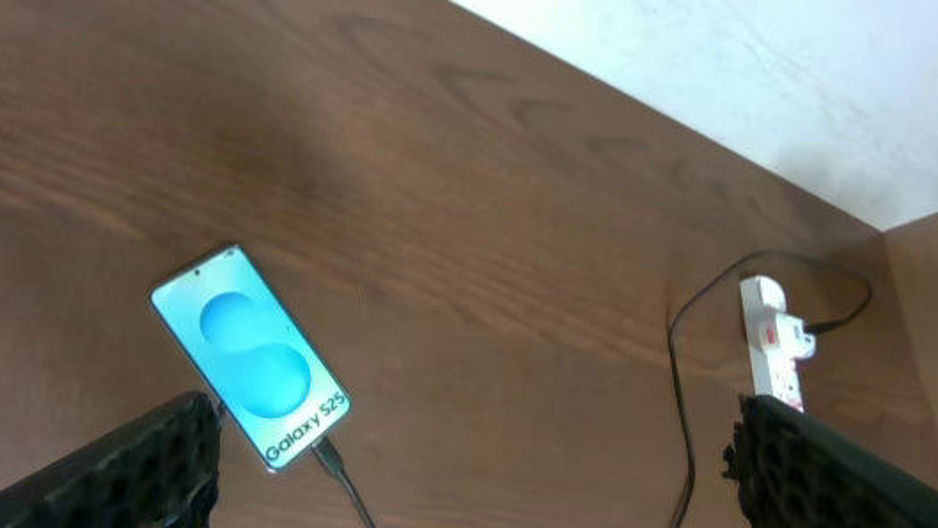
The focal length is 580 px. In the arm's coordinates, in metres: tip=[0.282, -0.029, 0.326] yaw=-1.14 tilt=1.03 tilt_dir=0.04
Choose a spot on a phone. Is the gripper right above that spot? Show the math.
Phone: pixel (227, 319)
Where the gripper would land: (180, 480)
Gap right in the picture ≈ 0.007 m
Gap up in the picture ≈ 0.100 m
Picture right, in the arm's axes = (cos(yaw), sin(yaw)) = (cos(-1.14), sin(-1.14)) = (0.418, -0.909)
Picture up, in the arm's axes = (-sin(yaw), cos(yaw)) = (0.909, 0.418)
Move = gap right × picture right + gap up × picture up = 0.007 × (0.418, -0.909) + 0.100 × (0.909, 0.418) = (0.094, 0.035) m
Goal = tip + move = (0.282, -0.029) + (0.094, 0.035) = (0.376, 0.006) m
Length of the move = √(0.094² + 0.035²) = 0.100 m
Lined up (within 0.02 m)? 0.100 ≥ 0.02, so no
